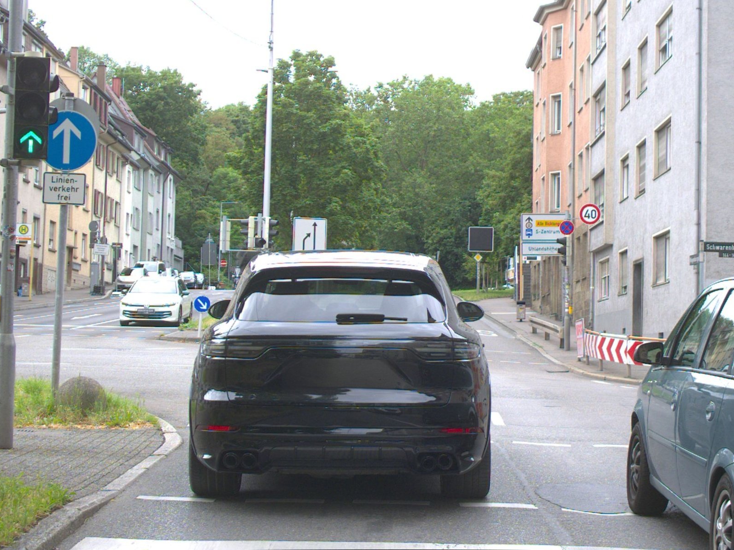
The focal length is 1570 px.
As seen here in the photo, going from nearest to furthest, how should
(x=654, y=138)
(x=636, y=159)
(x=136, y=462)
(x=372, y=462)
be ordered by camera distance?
1. (x=372, y=462)
2. (x=136, y=462)
3. (x=654, y=138)
4. (x=636, y=159)

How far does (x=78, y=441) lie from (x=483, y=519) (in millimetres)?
4853

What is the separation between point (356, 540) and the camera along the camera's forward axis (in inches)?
351

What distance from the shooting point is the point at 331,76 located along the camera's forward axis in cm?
5983

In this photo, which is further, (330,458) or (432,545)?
(330,458)

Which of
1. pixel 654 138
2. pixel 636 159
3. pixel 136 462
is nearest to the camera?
pixel 136 462

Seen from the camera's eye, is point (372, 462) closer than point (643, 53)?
Yes

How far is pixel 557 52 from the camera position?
63860 millimetres

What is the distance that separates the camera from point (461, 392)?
940 centimetres

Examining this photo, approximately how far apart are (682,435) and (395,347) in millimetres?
1759

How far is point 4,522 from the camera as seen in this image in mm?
8337

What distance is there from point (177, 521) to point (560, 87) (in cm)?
5424

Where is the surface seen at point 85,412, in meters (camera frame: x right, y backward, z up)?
(-2.65, -14.80, -1.28)

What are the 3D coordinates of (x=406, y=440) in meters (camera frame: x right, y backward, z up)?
(0.24, -9.38, -0.98)

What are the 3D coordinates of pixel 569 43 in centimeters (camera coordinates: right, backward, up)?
(803, -6204, 911)

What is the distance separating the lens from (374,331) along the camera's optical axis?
9.45 metres

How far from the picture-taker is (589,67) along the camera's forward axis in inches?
2253

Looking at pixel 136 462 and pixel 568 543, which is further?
pixel 136 462

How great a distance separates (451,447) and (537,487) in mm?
2044

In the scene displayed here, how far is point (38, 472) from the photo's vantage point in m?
11.2

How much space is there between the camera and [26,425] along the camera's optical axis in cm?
1242

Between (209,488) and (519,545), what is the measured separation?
218 centimetres

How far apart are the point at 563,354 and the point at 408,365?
109 ft
